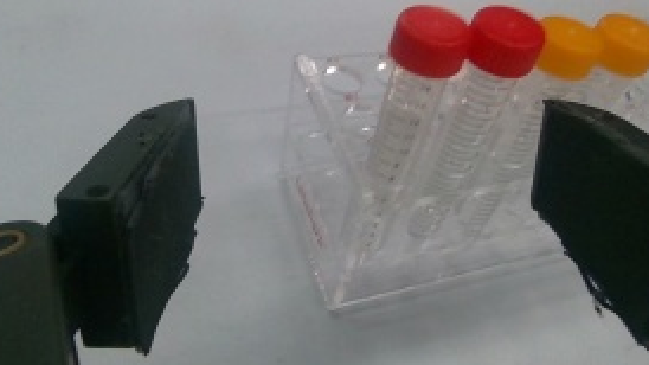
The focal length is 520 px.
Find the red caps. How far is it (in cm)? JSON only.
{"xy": [465, 41], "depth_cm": 13.8}
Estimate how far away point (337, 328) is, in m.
0.205
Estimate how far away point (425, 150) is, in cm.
17.5
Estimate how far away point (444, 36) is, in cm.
13.6
